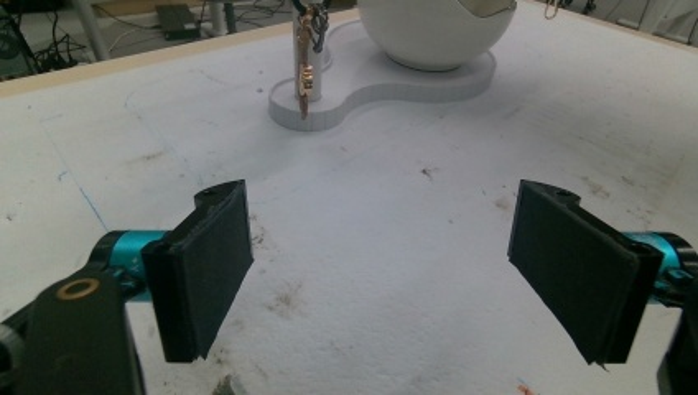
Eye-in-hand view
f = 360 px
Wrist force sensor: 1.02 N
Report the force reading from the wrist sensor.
1.02 N
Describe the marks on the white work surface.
It has scattered dark smudges and a few thin blue lines.
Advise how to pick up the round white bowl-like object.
Grip its rim gently and keep it level.
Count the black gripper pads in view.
Two gripper pads.
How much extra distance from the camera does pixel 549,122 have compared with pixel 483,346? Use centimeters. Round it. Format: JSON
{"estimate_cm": 17}
